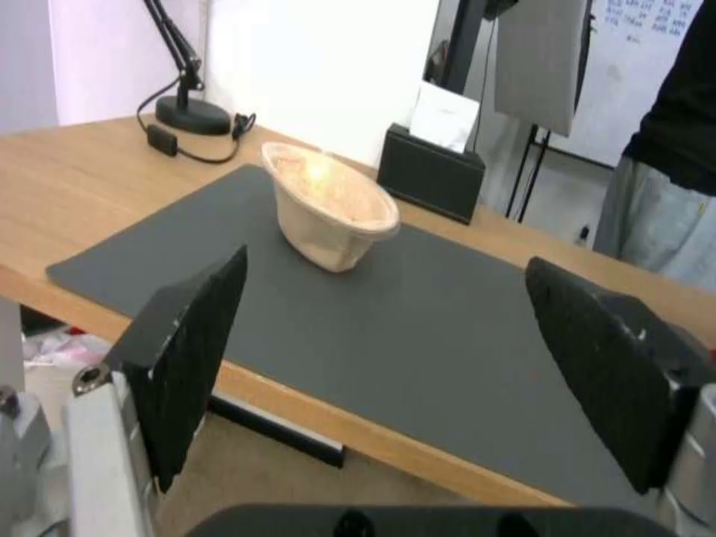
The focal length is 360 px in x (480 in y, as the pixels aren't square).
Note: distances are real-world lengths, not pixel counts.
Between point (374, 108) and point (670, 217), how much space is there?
98.5 cm

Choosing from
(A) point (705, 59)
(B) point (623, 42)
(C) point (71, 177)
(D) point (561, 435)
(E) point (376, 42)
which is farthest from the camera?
(B) point (623, 42)

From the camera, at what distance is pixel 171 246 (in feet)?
1.232

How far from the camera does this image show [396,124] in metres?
0.781

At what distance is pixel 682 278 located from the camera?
1123mm

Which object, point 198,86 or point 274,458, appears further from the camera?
point 274,458

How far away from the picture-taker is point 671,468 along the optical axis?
0.254 feet

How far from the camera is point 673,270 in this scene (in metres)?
1.128

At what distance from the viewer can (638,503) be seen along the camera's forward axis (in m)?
0.281

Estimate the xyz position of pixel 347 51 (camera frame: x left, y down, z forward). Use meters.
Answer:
(0.018, -0.372, 0.816)

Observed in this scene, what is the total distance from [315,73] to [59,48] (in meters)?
0.645

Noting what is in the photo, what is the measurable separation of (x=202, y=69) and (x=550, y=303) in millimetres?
949

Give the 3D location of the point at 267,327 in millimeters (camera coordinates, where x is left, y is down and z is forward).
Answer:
(79, 37, 323)

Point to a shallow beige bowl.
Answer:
(327, 205)

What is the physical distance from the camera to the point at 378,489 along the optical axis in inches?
48.29

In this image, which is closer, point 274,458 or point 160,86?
point 160,86

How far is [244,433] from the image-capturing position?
125.1 cm

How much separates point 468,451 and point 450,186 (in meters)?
0.488
